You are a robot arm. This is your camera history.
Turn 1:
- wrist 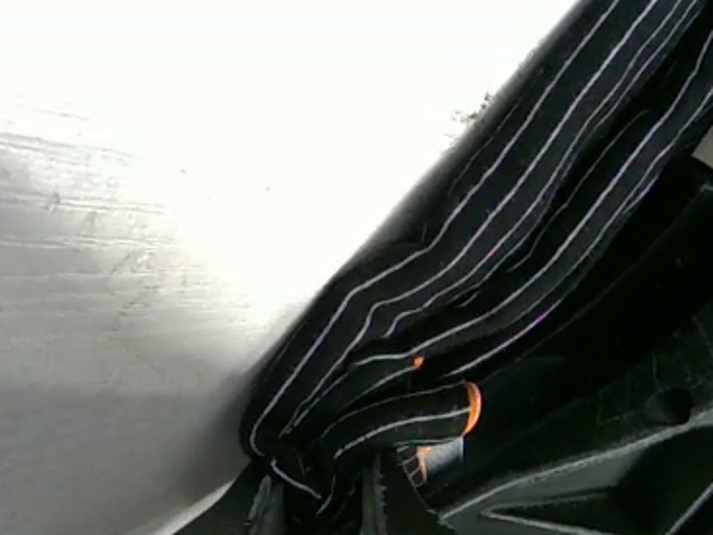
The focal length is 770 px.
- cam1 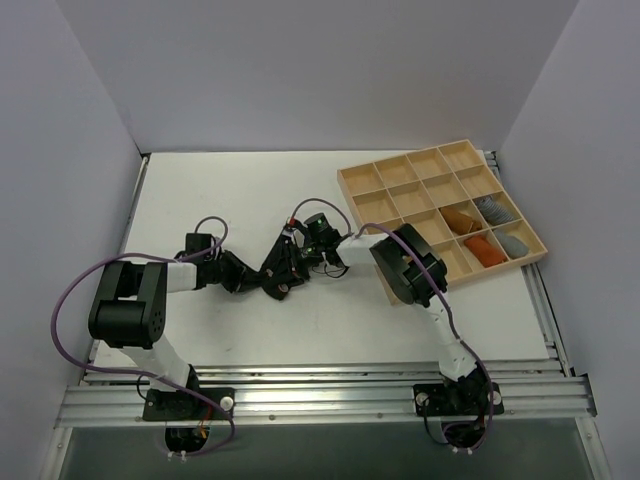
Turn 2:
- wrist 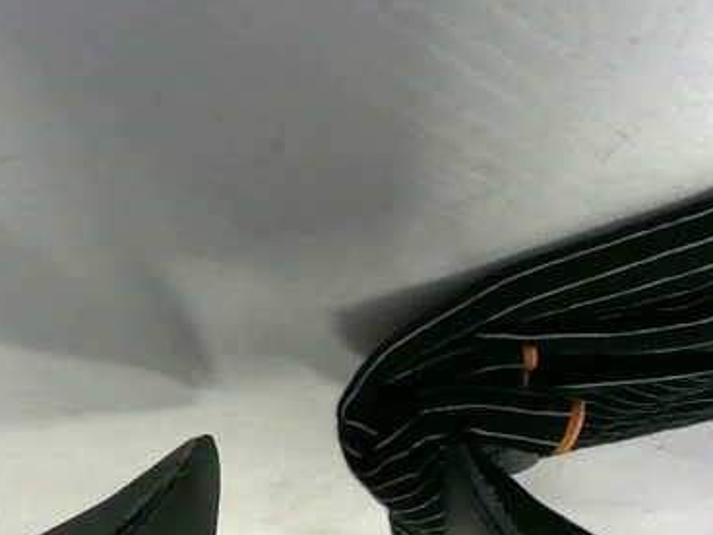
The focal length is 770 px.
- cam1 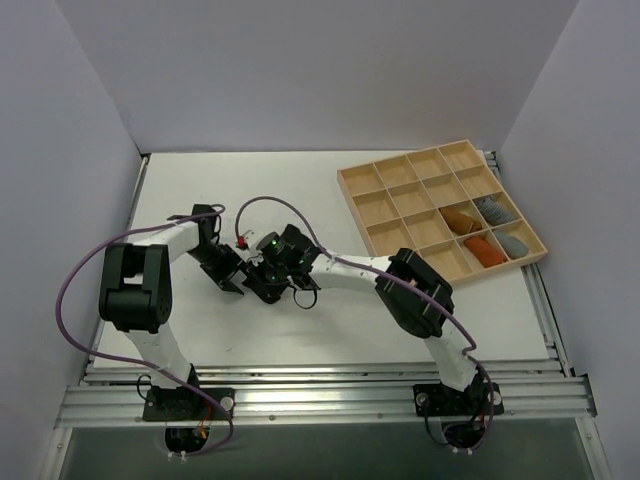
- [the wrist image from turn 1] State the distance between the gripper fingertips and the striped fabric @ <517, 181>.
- approx 6.1 cm
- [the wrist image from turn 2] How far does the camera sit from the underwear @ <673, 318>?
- Somewhere near 15.7 cm.
